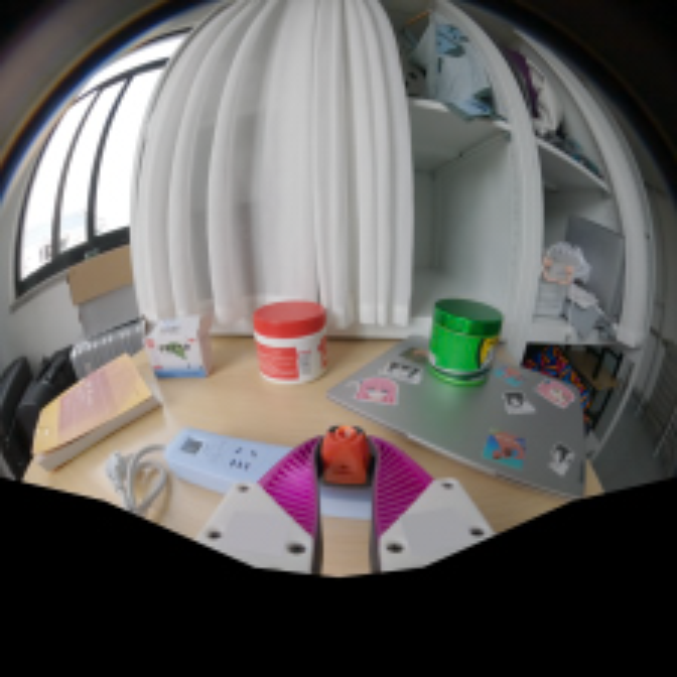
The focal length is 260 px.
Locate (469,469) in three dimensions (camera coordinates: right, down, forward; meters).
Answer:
(0.120, 0.121, 0.198)

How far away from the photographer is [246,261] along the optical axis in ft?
1.282

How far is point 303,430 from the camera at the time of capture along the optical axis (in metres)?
0.260

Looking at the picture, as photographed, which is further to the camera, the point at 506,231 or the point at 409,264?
the point at 506,231

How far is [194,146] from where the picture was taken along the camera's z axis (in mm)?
292

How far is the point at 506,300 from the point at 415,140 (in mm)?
465

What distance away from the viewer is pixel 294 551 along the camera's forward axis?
0.061 m

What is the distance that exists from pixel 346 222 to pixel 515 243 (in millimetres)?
341

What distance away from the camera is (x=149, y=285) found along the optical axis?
34.6cm

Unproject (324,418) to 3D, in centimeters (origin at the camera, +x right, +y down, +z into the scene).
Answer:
(-1.5, 8.8, 27.8)

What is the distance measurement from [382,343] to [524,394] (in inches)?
9.70

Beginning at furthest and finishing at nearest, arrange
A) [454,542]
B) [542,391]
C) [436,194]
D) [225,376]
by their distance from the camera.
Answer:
[436,194]
[225,376]
[542,391]
[454,542]

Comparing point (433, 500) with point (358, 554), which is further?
point (358, 554)

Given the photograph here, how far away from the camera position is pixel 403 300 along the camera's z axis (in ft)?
1.252

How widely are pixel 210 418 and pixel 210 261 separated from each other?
8.97 inches

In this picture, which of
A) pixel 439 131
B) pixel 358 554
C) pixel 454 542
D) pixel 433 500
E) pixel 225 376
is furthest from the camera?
pixel 439 131

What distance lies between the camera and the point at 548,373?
0.610 metres

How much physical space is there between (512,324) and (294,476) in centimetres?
48.6

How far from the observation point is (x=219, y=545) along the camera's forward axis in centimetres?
5.3

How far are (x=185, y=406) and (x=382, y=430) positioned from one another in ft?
0.787

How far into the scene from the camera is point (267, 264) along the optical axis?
15.76 inches

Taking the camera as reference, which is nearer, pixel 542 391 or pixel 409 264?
pixel 542 391

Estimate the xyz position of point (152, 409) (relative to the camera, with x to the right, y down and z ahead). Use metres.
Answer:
(-0.241, 0.093, 0.269)
